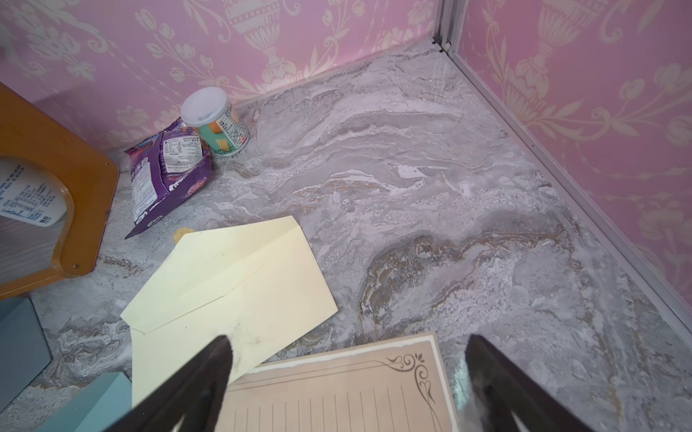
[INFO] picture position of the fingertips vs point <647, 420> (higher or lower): higher
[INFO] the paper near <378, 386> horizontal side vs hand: right
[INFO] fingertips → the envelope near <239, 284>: 0.23 meters
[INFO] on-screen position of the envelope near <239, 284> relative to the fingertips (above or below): above
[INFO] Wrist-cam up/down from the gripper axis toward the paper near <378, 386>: down
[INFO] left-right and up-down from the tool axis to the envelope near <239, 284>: 0.13 meters left, 0.11 meters down
